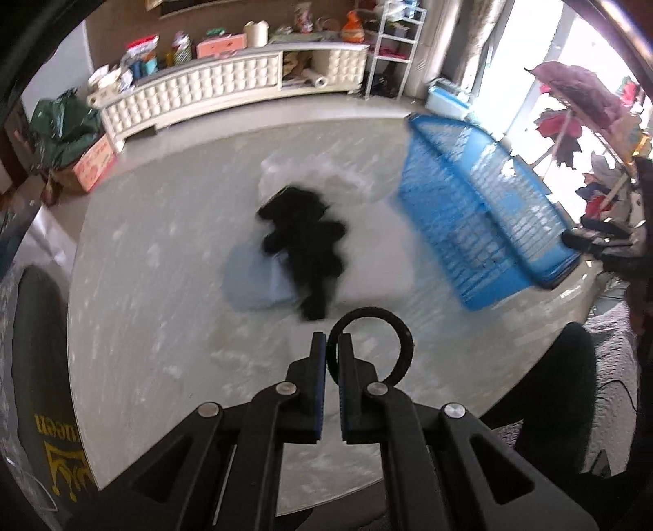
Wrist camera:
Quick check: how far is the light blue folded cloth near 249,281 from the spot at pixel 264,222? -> 3.4 inches
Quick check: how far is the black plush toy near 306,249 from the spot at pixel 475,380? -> 9.9 inches
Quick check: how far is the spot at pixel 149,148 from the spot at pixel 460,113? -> 83.2 inches
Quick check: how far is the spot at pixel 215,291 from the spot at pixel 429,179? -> 11.6 inches
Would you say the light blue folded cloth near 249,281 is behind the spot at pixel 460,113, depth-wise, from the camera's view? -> no
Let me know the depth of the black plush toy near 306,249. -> 9.8 inches
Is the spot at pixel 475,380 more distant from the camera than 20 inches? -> no
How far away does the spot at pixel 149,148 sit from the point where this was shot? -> 40.2 inches
